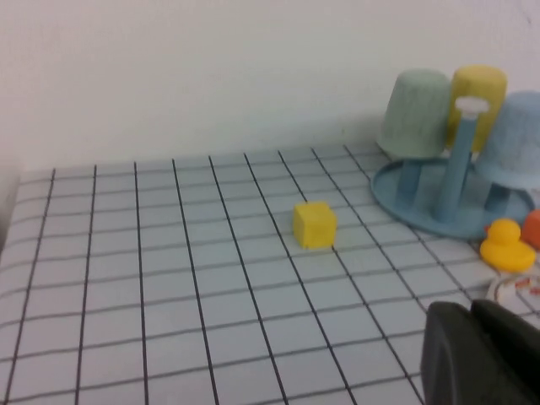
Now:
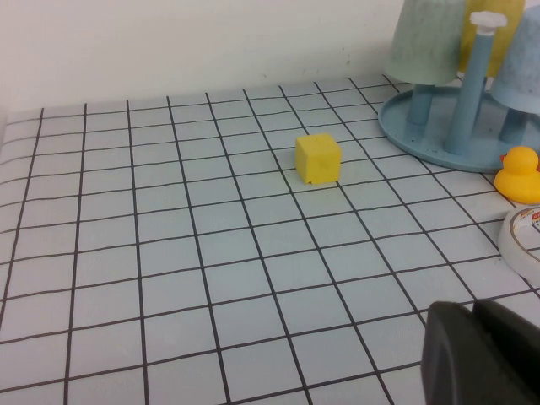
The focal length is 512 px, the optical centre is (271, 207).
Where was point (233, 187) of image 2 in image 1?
[234, 250]
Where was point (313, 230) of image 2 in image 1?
[309, 294]
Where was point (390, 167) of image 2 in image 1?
[382, 233]
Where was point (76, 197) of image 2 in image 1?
[84, 258]
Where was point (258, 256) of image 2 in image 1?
[257, 319]
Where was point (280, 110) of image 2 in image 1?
[279, 174]
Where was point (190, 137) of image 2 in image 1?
[193, 200]
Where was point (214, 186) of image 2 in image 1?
[216, 248]
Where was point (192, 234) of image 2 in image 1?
[195, 295]
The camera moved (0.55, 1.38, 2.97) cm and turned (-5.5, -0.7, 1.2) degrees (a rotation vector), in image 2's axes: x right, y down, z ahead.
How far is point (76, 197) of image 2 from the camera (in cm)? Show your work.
Same point in image 1: (84, 258)
Lens distortion: small
Without the rotation = (84, 258) rotated by (5.5, 0.7, -1.2) degrees = (93, 212)
Shift in x = 93 - 76 = 17 px
Pixels from centre = 93 - 271 = -178 px
Depth = (focal length * move right - pixels from centre * move ahead) / shift = (512 * 0.55 - (-178) * 2.97) / 17 = (281.6 - (-528.66)) / 17 = 810.26 / 17 = 47.7 cm
